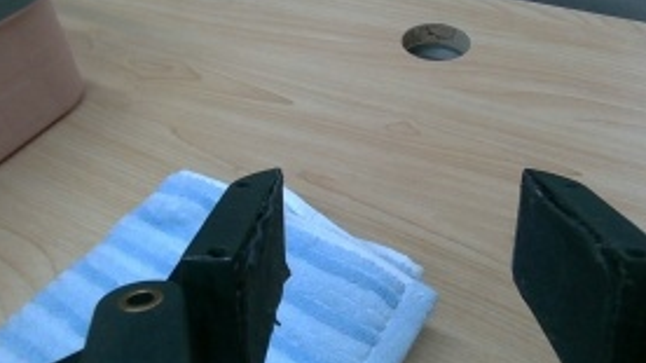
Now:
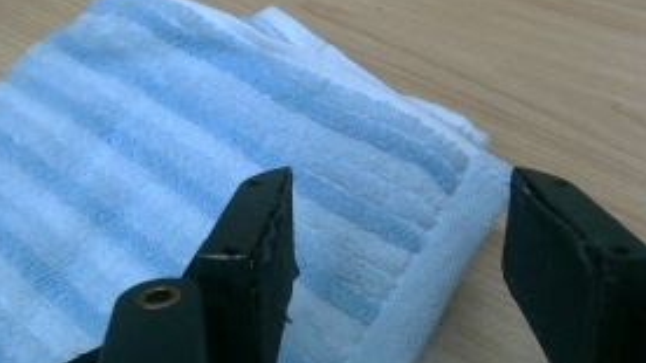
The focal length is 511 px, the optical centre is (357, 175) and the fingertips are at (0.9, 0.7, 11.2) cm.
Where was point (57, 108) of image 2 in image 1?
[144, 261]
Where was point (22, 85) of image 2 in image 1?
[119, 245]
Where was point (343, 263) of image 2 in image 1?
[329, 355]
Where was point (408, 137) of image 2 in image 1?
[367, 273]
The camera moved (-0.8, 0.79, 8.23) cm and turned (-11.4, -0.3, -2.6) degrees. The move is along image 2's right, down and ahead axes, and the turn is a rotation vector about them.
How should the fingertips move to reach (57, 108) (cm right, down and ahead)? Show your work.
Same point in image 1: (144, 261)
Lens distortion: small
Corrected for the turn = (144, 261) rotated by (11.4, 0.3, 2.6) degrees = (148, 149)
Shift in x = 148 - 57 = 91 px
Pixels from centre = 148 - 357 = -209 px
Depth = (focal length * move right - pixels from centre * move ahead) / shift = (511 * (-0.8) - (-209) * 8.23) / 91 = (-408.8 - (-1720.07)) / 91 = 1311.27 / 91 = 14.4 cm
Right of the camera = (x - centre x) * depth / focal length = (57 - 357) * 14.4 / 511 = -8.5 cm
Down from the camera = (y - centre y) * depth / focal length = (108 - 175) * 14.4 / 511 = -1.9 cm
From the fingertips = (right, down, depth) - fingertips = (-8.5, -1.9, 14.4) - (0.9, 0.7, 11.2) = (-9.4, -2.6, 3.2) cm
Between the fingers? no
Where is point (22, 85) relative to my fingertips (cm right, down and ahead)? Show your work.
Same point in image 1: (119, 245)
Lens distortion: small
Corrected for the turn = (119, 245) rotated by (11.4, 0.3, 2.6) degrees = (123, 132)
Shift in x = 123 - 22 = 101 px
Pixels from centre = 123 - 357 = -234 px
Depth = (focal length * move right - pixels from centre * move ahead) / shift = (511 * (-0.8) - (-234) * 8.23) / 101 = (-408.8 - (-1925.82)) / 101 = 1517.02 / 101 = 15.0 cm
Right of the camera = (x - centre x) * depth / focal length = (22 - 357) * 15.0 / 511 = -9.8 cm
Down from the camera = (y - centre y) * depth / focal length = (85 - 175) * 15.0 / 511 = -2.6 cm
From the fingertips = (right, down, depth) - fingertips = (-9.8, -2.6, 15.0) - (0.9, 0.7, 11.2) = (-10.7, -3.3, 3.8) cm
Between the fingers? no
